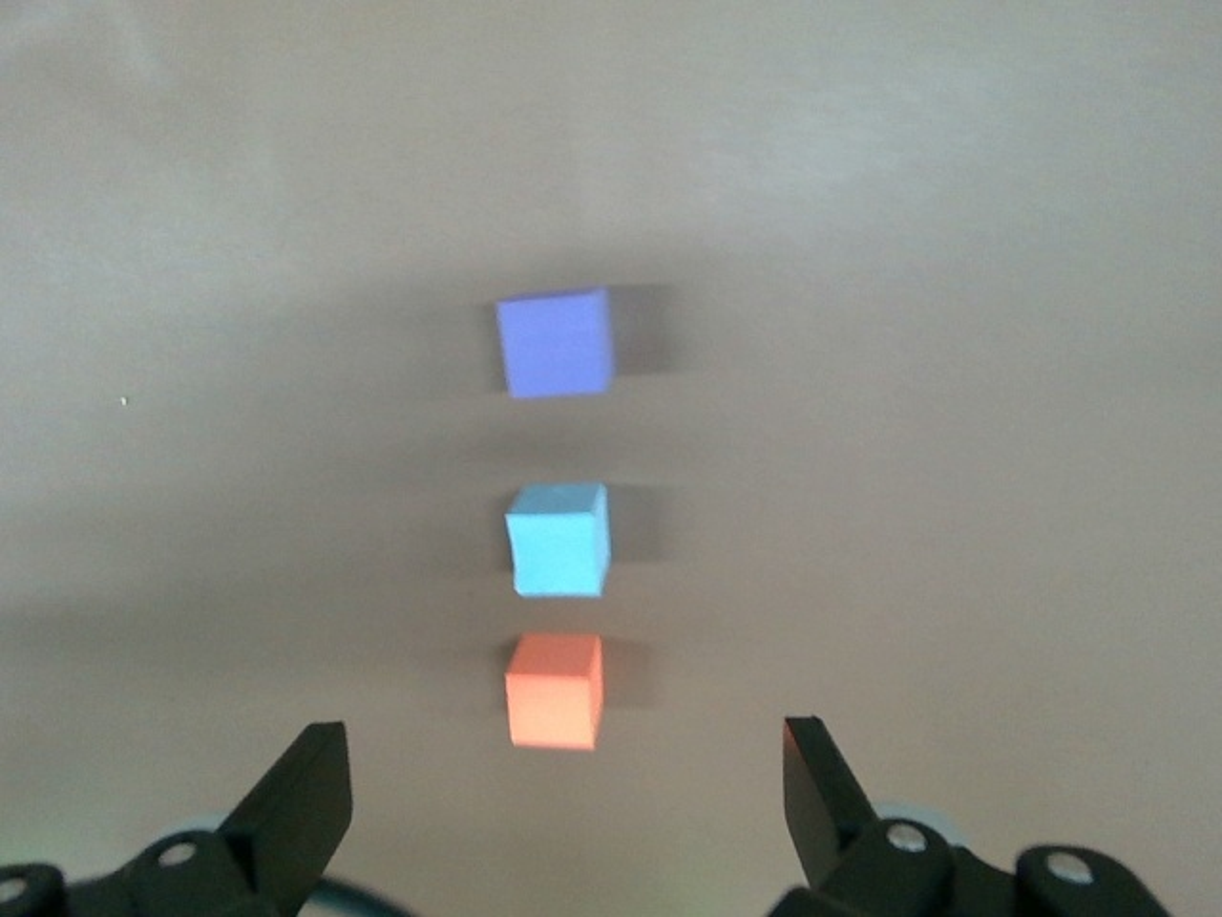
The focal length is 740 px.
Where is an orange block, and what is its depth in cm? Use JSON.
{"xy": [554, 679], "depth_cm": 53.2}
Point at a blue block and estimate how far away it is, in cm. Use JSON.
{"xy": [558, 526], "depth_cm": 48.9}
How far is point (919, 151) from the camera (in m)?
0.445
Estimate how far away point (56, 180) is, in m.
0.511
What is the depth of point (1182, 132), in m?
0.426
